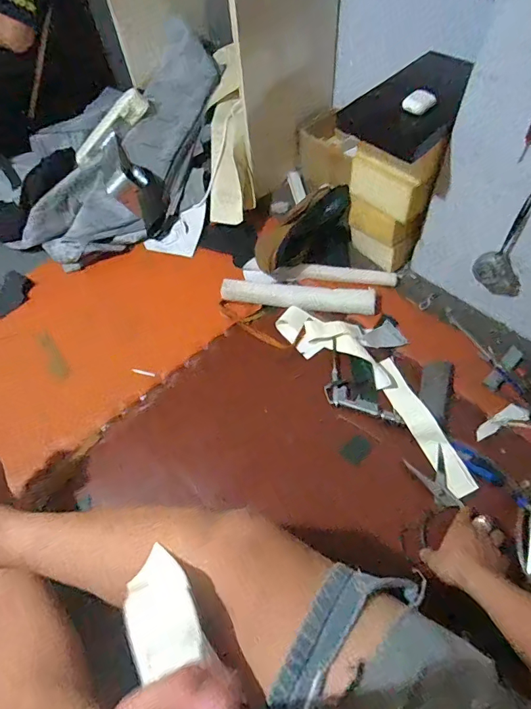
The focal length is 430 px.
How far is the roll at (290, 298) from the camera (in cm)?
94.8
